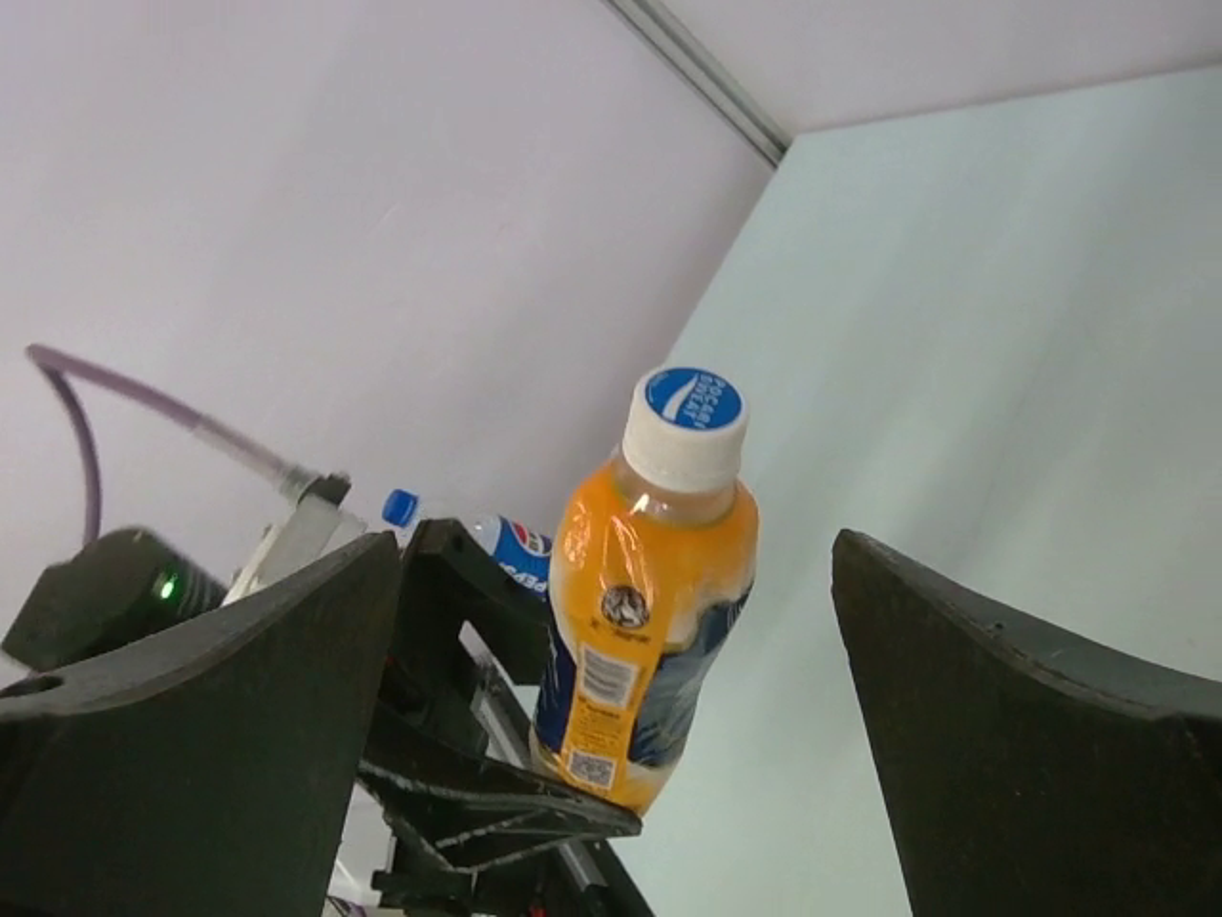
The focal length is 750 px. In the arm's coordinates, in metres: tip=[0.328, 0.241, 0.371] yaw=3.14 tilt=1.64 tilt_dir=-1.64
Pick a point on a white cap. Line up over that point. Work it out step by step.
White cap: pixel (684, 430)
Going straight down, the gripper lands at: (1214, 892)
Gap right in the image: about 0.007 m (as if seen from straight overhead; perspective puts the point's pixel left of the landing spot)
Gap up in the image: about 0.042 m
Image right, in the arm's axes = (cos(yaw), sin(yaw)) = (cos(3.14), sin(3.14)) = (-1.000, 0.002)
Image up, in the arm's axes = (-sin(yaw), cos(yaw)) = (-0.002, -1.000)
Move = gap right * image right + gap up * image up = 0.007 * (-1.000, 0.002) + 0.042 * (-0.002, -1.000) = (-0.007, -0.042) m
Target = tip + move = (0.328, 0.241) + (-0.007, -0.042) = (0.321, 0.199) m
Distance to move = sqrt((-0.007)^2 + (-0.042)^2) = 0.043 m
Lined up before moving (within 0.02 m)? 0.043 >= 0.02, so no
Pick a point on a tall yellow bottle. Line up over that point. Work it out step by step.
Tall yellow bottle: pixel (655, 539)
Going straight down, the gripper lands at: (1214, 892)
Gap right in the image: about -0.020 m
Gap up in the image: about 0.033 m
Image right, in the arm's axes = (cos(yaw), sin(yaw)) = (cos(3.14), sin(3.14)) = (-1.000, 0.002)
Image up, in the arm's axes = (-sin(yaw), cos(yaw)) = (-0.002, -1.000)
Move = gap right * image right + gap up * image up = -0.020 * (-1.000, 0.002) + 0.033 * (-0.002, -1.000) = (0.020, -0.033) m
Target = tip + move = (0.328, 0.241) + (0.020, -0.033) = (0.348, 0.208) m
Distance to move = sqrt(0.020^2 + (-0.033)^2) = 0.039 m
Lined up before moving (within 0.02 m)? 0.039 >= 0.02, so no
